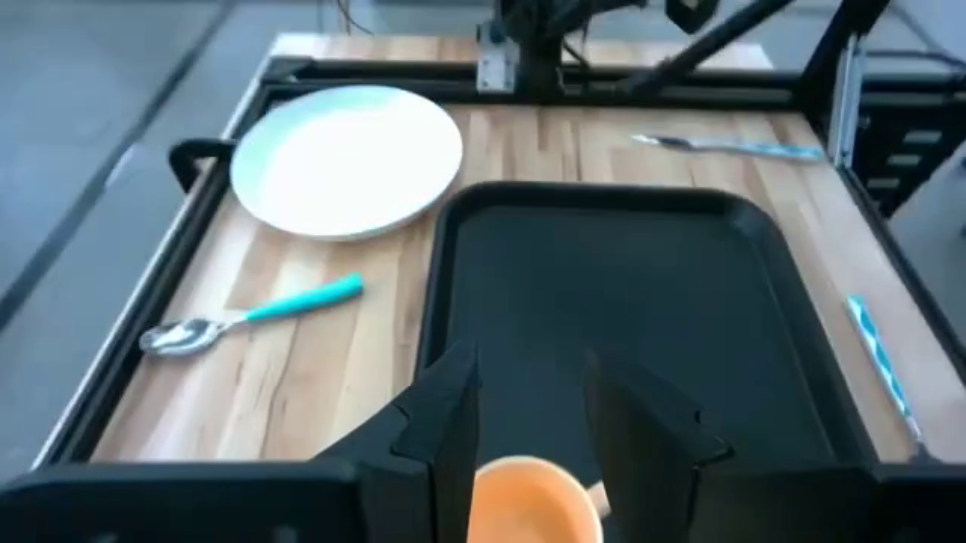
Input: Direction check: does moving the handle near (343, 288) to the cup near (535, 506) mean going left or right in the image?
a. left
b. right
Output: b
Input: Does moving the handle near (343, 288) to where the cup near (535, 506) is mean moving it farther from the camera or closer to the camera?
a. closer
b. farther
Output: a
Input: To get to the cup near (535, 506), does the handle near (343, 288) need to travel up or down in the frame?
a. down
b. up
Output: a
